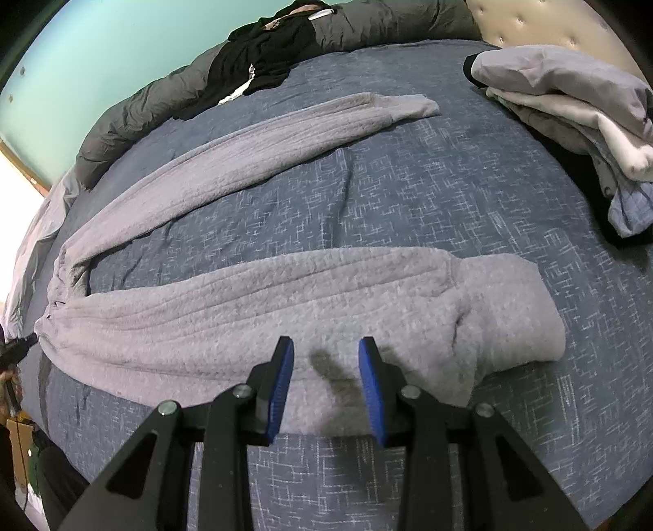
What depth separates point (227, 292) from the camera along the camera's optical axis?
199mm

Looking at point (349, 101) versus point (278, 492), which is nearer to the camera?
point (278, 492)

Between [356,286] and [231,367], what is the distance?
10.6 centimetres

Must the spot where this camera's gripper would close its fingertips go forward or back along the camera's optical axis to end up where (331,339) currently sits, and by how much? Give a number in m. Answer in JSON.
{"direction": "forward", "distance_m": 0.022}

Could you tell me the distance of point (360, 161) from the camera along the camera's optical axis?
0.26m

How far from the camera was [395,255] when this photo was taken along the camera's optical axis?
166mm

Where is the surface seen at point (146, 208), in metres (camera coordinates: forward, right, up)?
(0.340, -0.311, 0.122)

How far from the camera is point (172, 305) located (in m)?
0.21

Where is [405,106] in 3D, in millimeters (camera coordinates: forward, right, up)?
(272, 110, 236)

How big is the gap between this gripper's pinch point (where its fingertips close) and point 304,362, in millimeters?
33

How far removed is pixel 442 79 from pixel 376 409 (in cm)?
54.5

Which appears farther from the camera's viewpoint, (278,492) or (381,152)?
(381,152)

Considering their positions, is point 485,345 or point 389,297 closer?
point 485,345

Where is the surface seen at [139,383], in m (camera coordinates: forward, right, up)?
(0.192, -0.195, -0.109)

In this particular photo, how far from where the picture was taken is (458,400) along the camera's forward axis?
0.11 m

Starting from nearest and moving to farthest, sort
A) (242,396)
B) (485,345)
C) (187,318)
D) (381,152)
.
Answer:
1. (242,396)
2. (485,345)
3. (187,318)
4. (381,152)

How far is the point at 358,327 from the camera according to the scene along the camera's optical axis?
0.499 feet

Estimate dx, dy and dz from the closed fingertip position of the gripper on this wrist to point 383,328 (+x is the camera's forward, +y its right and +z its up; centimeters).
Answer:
(1.3, 3.3, 0.8)

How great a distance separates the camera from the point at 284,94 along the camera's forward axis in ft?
1.46

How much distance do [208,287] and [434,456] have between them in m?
0.20

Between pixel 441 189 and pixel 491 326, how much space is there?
0.14 meters

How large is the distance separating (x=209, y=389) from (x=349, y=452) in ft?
0.39

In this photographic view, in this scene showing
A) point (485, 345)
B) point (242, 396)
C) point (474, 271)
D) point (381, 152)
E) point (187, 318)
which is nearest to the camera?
point (242, 396)

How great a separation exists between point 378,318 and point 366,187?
5.85 inches

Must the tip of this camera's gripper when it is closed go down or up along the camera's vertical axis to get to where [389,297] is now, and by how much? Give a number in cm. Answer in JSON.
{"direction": "up", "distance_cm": 2.4}

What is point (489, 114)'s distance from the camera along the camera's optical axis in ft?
0.81

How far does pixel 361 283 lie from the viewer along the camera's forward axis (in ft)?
0.57
